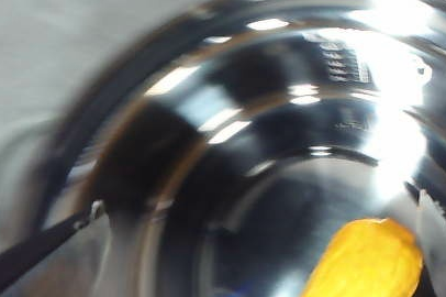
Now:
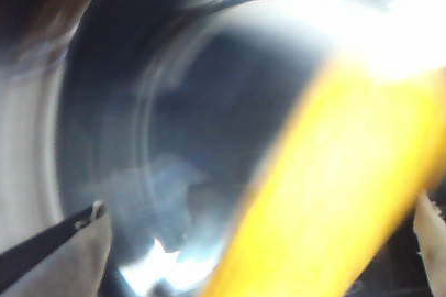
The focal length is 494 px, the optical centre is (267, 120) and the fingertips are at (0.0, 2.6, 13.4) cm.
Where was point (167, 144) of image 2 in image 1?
[224, 279]
